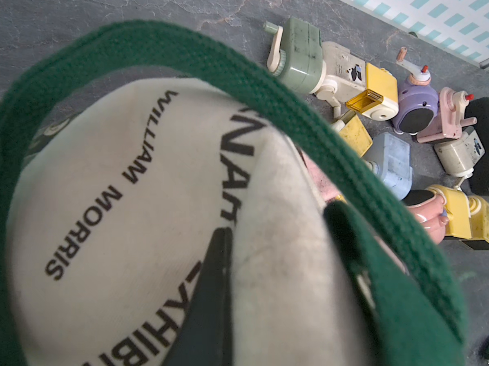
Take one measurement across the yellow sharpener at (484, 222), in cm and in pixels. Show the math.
Physical size ≈ 8.7 cm
Opposite edges: (482, 250), (487, 202)
Size in the image = √((487 − 482)² + (250 − 202)²) = 48 px
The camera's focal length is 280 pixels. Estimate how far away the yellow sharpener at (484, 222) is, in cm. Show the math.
Distance = focal length × physical size / size in the image = 280 × 8.7 / 48 = 50.8 cm
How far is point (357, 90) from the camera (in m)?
0.425
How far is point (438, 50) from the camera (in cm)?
65.3
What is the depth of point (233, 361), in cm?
6.3
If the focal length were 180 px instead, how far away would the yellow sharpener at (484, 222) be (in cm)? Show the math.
Distance = focal length × physical size / size in the image = 180 × 8.7 / 48 = 32.6 cm
